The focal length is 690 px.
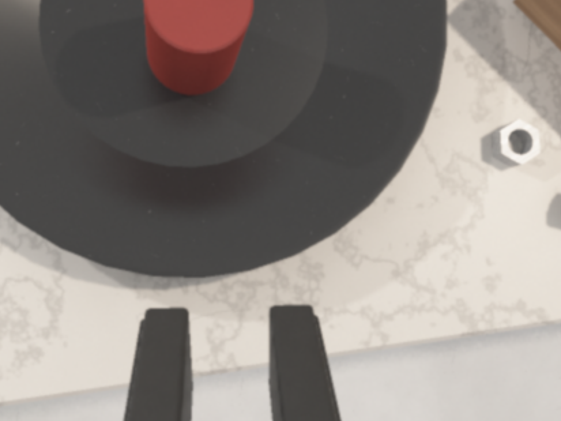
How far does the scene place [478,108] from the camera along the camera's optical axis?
0.297 meters

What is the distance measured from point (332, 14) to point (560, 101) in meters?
0.103

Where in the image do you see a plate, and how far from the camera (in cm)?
(146,149), 26.7 cm

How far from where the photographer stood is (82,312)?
0.262 metres

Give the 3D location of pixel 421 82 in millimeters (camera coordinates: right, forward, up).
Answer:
(54, 273, 49)

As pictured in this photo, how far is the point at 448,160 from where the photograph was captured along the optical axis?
0.293 metres

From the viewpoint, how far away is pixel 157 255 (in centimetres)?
25.0

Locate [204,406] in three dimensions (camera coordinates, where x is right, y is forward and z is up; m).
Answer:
(-0.103, 0.935, -0.267)

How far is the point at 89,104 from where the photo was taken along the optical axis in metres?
0.265

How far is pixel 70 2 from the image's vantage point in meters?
0.267

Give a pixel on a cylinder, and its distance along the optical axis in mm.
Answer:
(195, 18), 220 mm

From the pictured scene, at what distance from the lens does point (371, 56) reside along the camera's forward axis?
0.916 feet

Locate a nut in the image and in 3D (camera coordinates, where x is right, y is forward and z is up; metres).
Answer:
(526, 138), at (0.100, 0.294, 0.029)

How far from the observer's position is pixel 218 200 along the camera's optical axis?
265 millimetres
